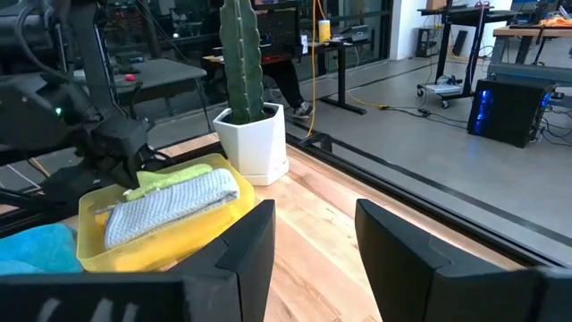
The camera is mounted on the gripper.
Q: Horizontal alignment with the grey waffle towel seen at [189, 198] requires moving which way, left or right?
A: Left, I think.
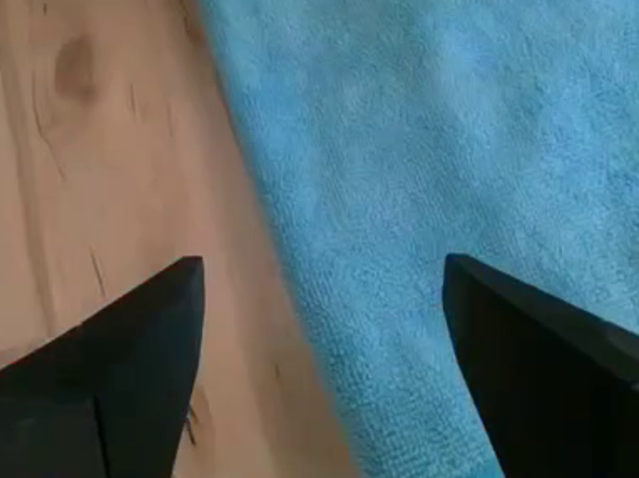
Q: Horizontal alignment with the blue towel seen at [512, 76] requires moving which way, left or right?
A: Right, I think.
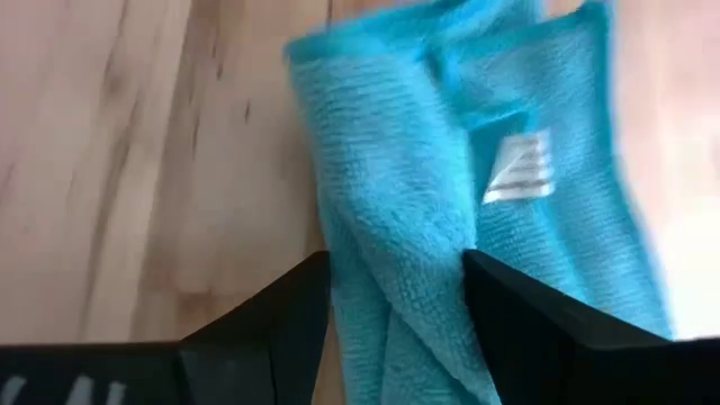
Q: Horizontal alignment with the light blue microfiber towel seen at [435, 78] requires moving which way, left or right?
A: Right, I think.
